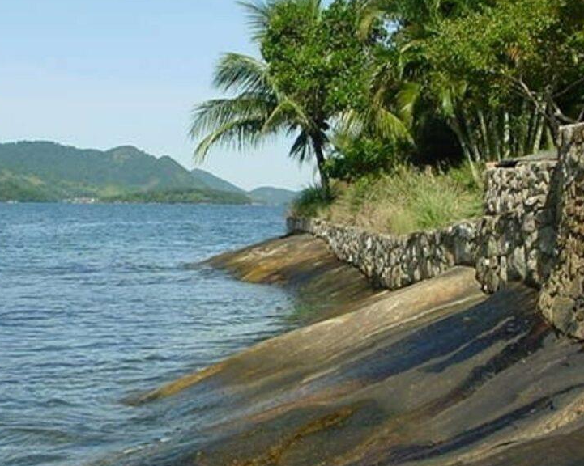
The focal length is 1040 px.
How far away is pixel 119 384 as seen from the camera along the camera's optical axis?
614 inches

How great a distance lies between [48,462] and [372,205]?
16661 mm

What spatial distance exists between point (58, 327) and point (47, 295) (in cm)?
730

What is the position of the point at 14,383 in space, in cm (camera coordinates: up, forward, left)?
(-231, 1593, 427)

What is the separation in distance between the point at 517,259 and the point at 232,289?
16807 mm

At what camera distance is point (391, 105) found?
3129cm

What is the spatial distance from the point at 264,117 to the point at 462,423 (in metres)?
28.8

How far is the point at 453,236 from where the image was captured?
15827mm

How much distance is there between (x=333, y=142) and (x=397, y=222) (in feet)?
44.0

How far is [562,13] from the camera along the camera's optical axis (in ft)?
58.1

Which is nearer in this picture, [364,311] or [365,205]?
[364,311]

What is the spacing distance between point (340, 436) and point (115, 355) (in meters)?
9.86

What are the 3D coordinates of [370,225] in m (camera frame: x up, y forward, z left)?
(0.18, 24.84, -1.87)

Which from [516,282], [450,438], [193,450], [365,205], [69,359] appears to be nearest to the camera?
[450,438]

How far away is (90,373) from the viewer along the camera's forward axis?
1668 cm

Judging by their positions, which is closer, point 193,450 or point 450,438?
point 450,438

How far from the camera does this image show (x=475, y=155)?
91.8ft

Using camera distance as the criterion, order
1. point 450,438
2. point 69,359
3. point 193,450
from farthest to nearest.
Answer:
1. point 69,359
2. point 193,450
3. point 450,438

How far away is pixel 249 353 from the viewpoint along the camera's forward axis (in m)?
13.9

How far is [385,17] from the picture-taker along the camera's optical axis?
31.7 metres

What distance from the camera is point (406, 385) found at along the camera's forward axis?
9895 millimetres

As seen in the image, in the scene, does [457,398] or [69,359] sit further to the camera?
[69,359]

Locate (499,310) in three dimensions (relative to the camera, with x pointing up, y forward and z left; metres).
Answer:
(-0.84, 11.40, -2.26)
